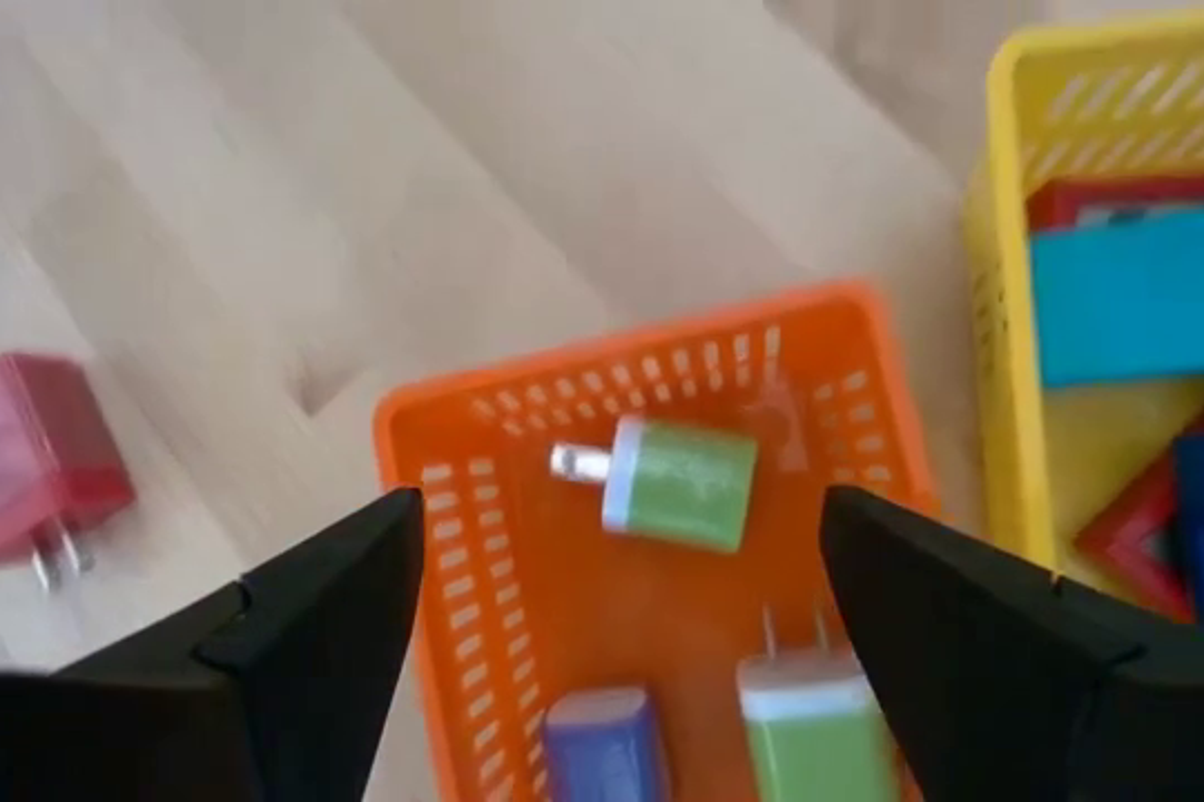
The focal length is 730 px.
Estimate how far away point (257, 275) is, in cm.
24.1
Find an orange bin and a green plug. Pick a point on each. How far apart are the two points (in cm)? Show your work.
Orange bin: at (634, 558), depth ≈ 20.8 cm
Green plug: at (683, 480), depth ≈ 17.4 cm
Gap across the image ≈ 2.7 cm
Depth gap = 20.8 - 17.4 = 3.4 cm
Total distance = √(gap across the image² + depth gap²) = √(2.7² + 3.4²) = 4.3 cm
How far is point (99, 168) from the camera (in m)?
0.26
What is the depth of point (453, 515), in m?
0.18
